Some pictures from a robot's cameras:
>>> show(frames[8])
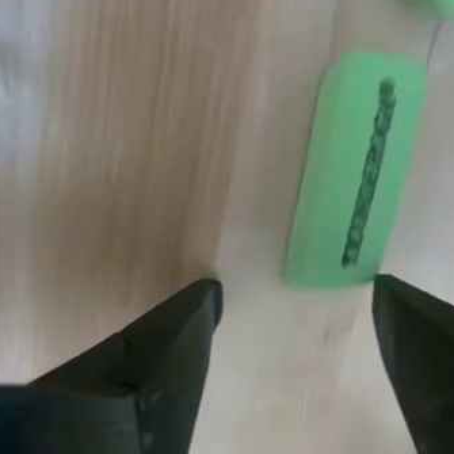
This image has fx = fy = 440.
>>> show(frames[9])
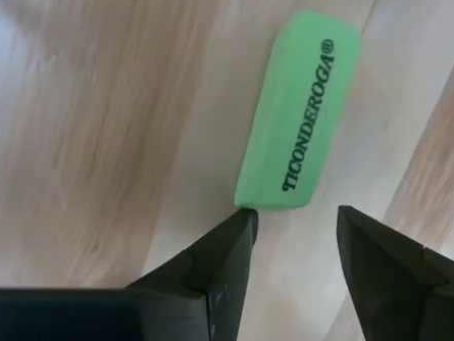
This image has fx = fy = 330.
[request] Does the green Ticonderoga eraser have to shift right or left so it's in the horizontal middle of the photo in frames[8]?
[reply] left
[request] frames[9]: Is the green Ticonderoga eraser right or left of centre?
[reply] right
